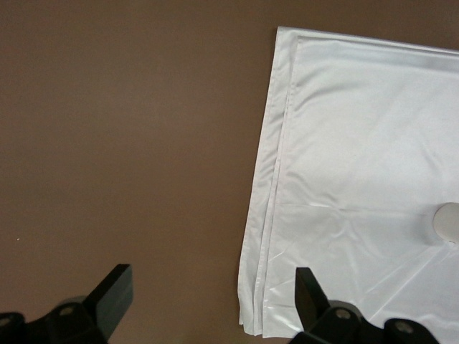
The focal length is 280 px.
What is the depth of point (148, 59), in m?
0.584
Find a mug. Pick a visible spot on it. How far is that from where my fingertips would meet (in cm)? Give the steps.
Where the fingertips would meet: at (214, 280), depth ≈ 16.4 cm
Mug: at (446, 223), depth ≈ 61.0 cm
Ahead = object depth - fingertip depth = 61.0 - 16.4 = 44.6 cm
Right of the fingertips ≈ 48.6 cm
Down from the fingertips ≈ 4.6 cm
Straight-line distance = sqrt(ahead^2 + right^2 + down^2) = sqrt(44.6^2 + 48.6^2 + 4.6^2) = 66.1 cm
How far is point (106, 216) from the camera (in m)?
0.630
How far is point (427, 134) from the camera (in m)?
0.599
